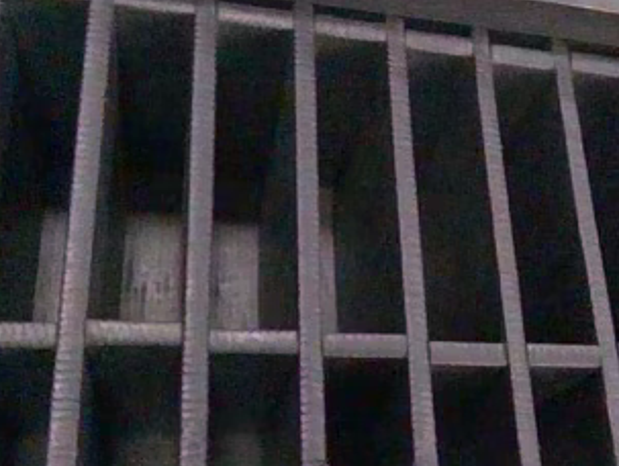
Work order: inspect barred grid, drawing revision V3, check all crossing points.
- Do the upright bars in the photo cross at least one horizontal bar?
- Yes, they do
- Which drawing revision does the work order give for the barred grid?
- The work order gives drawing revision V3.
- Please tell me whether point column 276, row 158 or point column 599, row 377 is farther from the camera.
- Point column 276, row 158.
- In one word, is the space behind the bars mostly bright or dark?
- Dark
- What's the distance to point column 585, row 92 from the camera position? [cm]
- About 37.9 centimetres.
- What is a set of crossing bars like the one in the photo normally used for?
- Forming a barrier or support
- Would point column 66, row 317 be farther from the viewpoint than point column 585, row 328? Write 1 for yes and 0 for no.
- 0
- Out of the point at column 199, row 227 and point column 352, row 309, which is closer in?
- The point at column 199, row 227.
